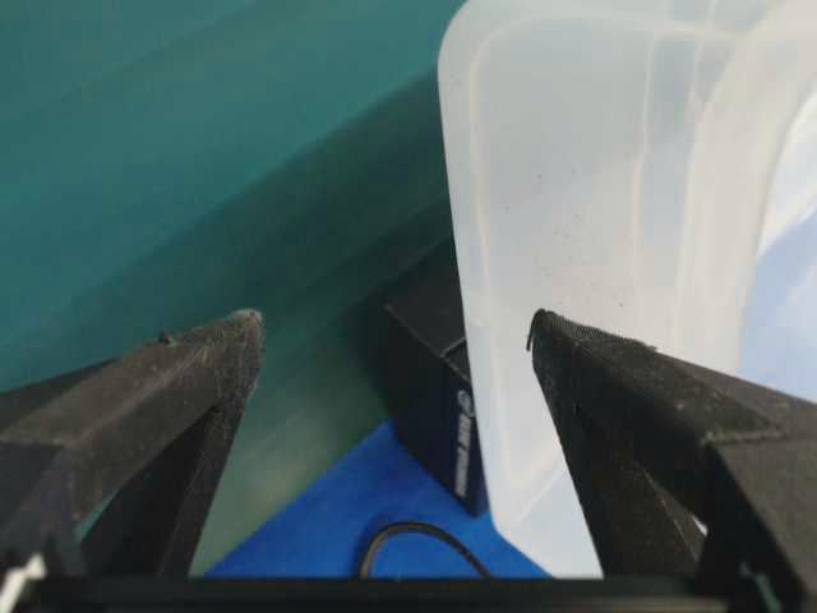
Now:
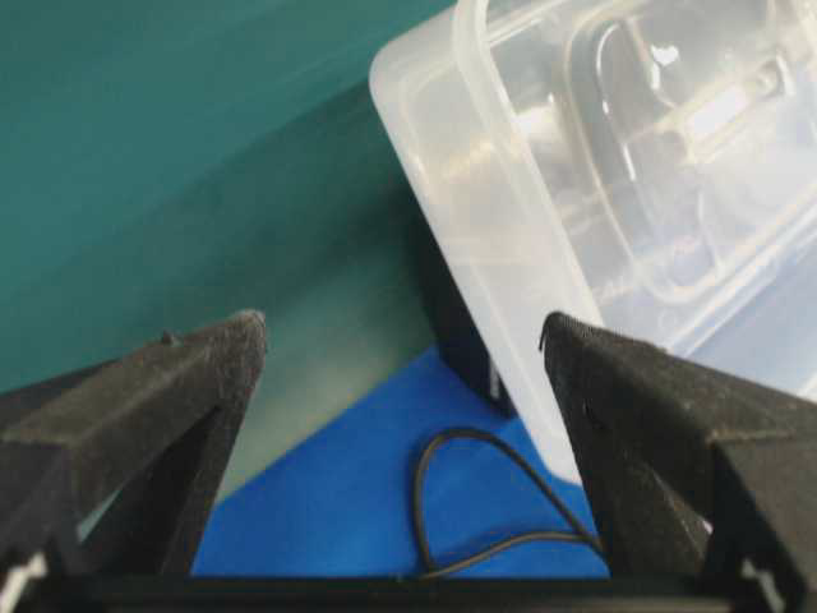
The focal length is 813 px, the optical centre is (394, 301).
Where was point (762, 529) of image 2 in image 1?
on the gripper
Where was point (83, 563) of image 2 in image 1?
on the gripper
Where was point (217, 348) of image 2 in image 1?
on the gripper
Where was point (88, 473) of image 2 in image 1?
on the gripper
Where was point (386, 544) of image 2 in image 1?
out of view
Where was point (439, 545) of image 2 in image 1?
out of view
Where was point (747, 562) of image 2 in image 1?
on the gripper
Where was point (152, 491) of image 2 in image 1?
on the gripper
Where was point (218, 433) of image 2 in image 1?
on the gripper
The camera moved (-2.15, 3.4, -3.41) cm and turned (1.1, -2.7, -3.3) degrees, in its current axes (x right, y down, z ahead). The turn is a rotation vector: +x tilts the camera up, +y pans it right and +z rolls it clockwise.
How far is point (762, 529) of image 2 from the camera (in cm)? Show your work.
Match in image 1: it moves with the camera, so can't triangulate
Depth ≈ 8.6 cm
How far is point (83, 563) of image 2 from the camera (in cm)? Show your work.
Match in image 1: it moves with the camera, so can't triangulate
Depth ≈ 9.5 cm
